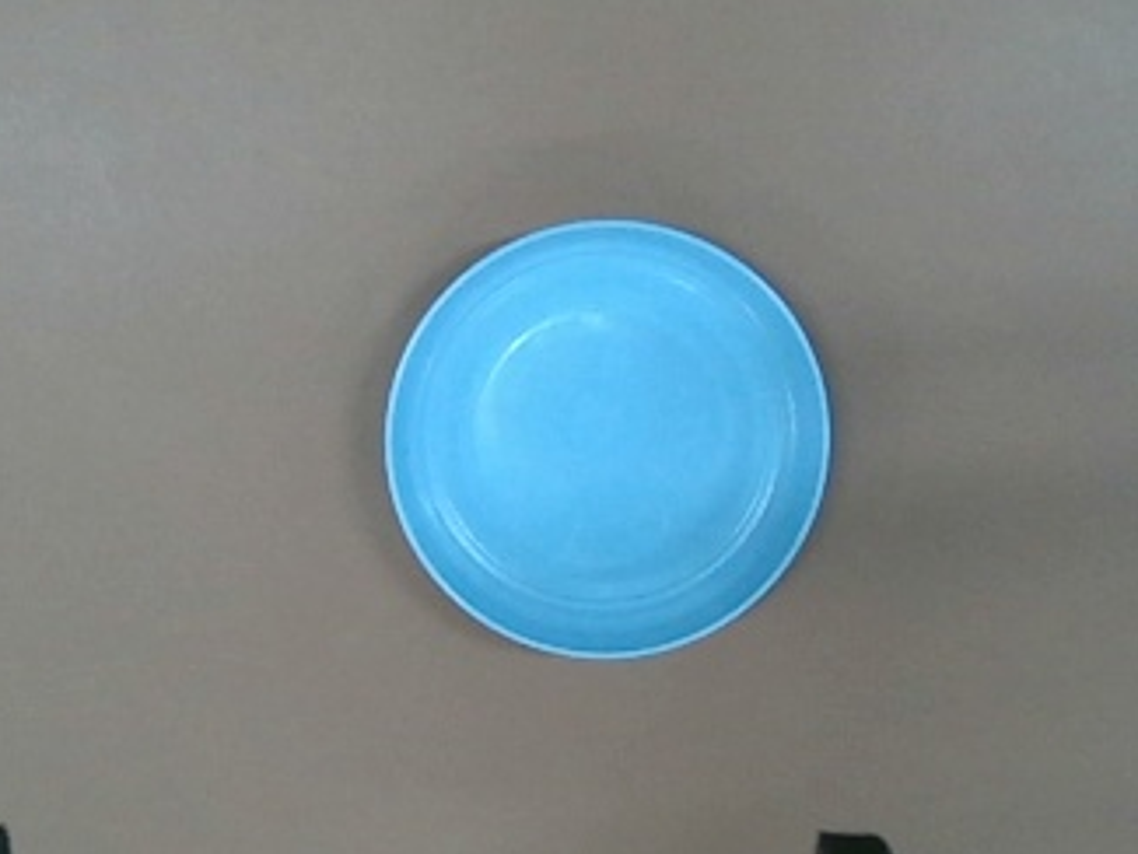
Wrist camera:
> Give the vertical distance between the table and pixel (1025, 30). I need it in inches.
About 0 inches.
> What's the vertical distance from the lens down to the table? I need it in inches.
About 25 inches.
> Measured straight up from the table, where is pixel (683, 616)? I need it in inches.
About 1 inch.
